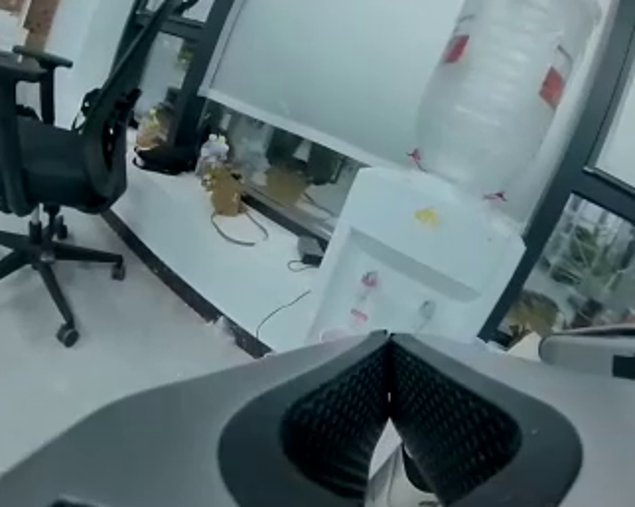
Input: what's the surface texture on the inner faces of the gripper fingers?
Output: They're black with a fine, grid-like textured pattern.
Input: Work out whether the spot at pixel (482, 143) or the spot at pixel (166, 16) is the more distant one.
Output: The spot at pixel (166, 16)
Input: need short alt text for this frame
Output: Wrist-camera view of a gripper facing a white water dispenser by office windows, with a black office chair to the left.
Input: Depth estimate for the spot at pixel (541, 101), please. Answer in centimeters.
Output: 35.7 centimetres
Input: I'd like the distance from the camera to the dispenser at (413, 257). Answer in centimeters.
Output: 46.8 centimetres
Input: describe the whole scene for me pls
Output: The view is tilted, with a gripper's dark fingers at the bottom and a white water dispenser topped by a large clear jug behind them. A black wheeled office chair is on the left, and assorted items and cables lie on a white ledge along the windows. A pale blind covers part of the glass, and greenery shows through the window on the right.
